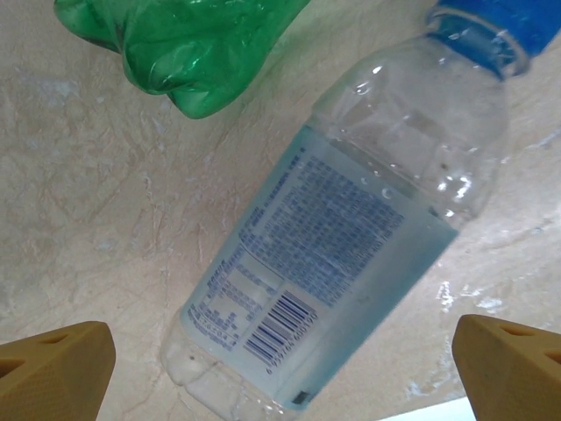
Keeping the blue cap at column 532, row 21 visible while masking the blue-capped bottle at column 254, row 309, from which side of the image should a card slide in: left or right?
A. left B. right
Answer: A
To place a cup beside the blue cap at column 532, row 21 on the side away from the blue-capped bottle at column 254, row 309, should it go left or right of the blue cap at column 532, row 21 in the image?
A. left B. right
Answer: B
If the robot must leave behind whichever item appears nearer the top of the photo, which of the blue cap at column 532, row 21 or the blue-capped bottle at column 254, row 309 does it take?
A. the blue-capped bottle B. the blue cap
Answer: A
